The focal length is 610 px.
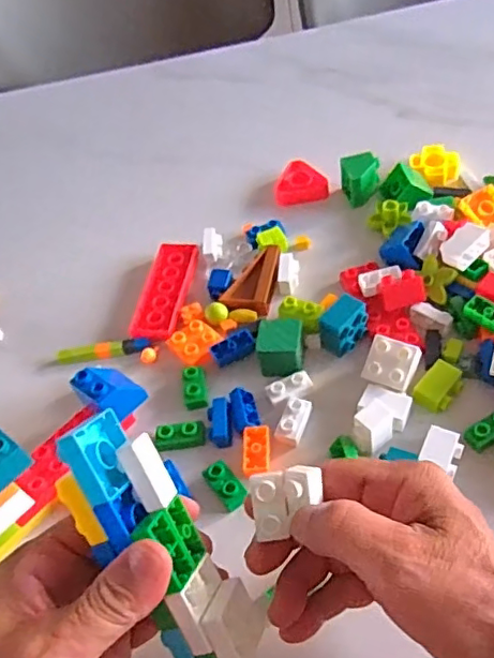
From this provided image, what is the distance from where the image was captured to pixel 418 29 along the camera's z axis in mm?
679

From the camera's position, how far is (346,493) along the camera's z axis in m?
0.275

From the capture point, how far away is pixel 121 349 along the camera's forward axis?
18.78 inches

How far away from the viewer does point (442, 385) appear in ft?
1.296

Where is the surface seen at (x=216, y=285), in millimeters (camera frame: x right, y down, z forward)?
(-21, -32, 496)

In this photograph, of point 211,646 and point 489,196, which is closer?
point 211,646

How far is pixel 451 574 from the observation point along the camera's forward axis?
0.222 m

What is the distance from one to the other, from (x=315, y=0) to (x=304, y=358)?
82.5 centimetres

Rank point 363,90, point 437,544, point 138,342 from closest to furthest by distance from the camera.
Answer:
point 437,544, point 138,342, point 363,90

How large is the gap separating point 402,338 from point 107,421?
23.5cm

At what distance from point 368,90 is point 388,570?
1.829ft

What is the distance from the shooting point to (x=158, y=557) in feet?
0.797

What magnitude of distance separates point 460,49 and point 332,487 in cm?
56.8

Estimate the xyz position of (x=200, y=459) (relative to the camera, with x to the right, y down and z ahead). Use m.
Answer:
(-0.029, 0.087, 0.406)

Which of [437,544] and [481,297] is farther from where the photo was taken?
[481,297]

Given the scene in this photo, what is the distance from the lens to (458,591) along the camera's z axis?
0.221 metres

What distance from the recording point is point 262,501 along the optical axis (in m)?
0.278

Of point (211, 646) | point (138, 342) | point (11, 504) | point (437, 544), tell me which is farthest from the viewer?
point (138, 342)

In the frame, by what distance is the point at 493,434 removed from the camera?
36.6cm

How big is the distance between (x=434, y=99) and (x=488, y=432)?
1.326 ft

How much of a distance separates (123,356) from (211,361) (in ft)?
0.228

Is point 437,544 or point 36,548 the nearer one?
point 437,544

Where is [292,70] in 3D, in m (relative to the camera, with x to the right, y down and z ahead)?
(0.054, -0.281, 0.700)
